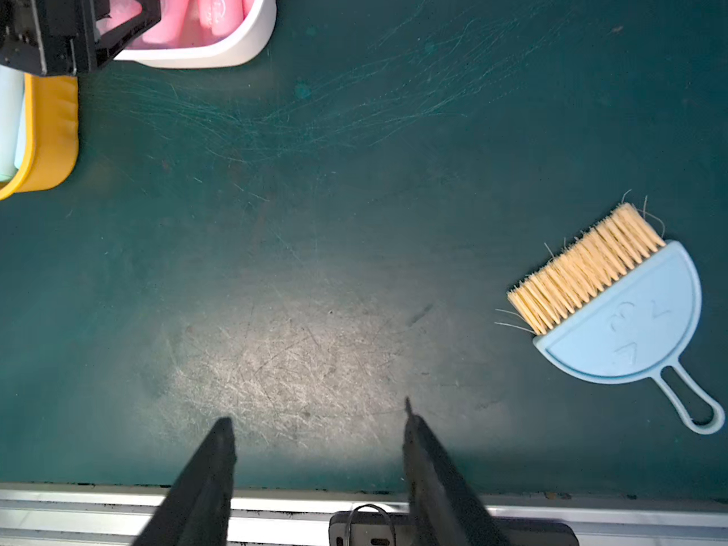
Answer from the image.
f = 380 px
Query: Can you tell if the yellow storage box @ (49, 144) is more than 50 cm away from the camera?
Result: No
Query: Can you tell if the blue brush @ (621, 308) is more than 60 cm away from the camera?
Result: No
Query: Can you tell if the spot at (527, 59) is more than 20 cm away from the camera?
Result: Yes
